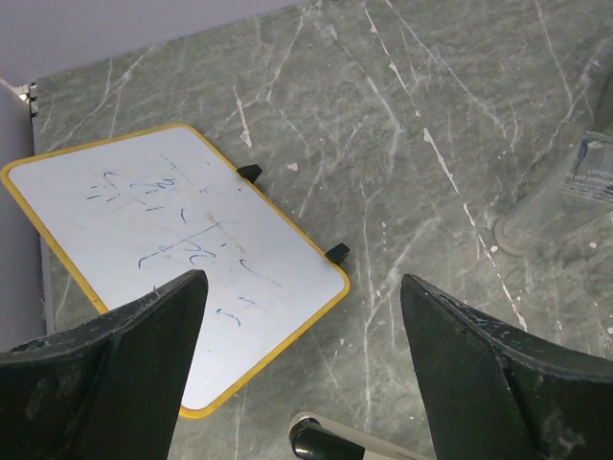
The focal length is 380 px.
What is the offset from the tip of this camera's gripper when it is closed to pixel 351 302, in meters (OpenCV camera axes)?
(0.050, 0.059, 0.272)

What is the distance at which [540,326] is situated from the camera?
401 millimetres

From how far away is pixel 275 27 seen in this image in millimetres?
559

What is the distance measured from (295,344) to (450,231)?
22.3cm

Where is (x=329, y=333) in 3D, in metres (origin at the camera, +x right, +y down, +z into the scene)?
(0.026, 0.111, 0.412)

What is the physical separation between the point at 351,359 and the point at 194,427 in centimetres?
17.8

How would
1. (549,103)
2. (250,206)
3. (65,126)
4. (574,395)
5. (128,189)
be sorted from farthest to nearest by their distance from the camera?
(65,126) > (549,103) > (250,206) > (128,189) > (574,395)

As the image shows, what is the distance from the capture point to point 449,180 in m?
0.462

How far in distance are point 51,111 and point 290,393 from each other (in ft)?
1.670

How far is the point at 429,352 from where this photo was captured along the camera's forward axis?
113mm

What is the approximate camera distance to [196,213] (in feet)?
1.275

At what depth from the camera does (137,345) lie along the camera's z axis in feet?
0.302

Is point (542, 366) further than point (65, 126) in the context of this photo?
No

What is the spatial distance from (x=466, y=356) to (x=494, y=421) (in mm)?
16

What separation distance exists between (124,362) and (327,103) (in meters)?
0.476

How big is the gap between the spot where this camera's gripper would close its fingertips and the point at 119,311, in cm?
7.1

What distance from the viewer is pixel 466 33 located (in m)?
0.535

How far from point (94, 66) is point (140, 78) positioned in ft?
0.262

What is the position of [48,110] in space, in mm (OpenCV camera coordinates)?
(-370, -175, 534)

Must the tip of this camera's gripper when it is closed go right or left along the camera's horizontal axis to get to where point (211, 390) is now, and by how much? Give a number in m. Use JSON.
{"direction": "left", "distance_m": 0.072}

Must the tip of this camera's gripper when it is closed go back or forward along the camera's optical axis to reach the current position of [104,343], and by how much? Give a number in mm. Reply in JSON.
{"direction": "back", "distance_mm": 71}

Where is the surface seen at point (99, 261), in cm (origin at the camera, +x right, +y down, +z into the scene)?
(-17.6, 2.4, 31.8)

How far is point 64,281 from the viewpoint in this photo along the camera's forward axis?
0.452 meters

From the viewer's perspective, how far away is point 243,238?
1.276 feet

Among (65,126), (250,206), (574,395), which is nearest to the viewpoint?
(574,395)

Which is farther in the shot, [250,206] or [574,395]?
[250,206]

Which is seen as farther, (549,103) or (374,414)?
(549,103)
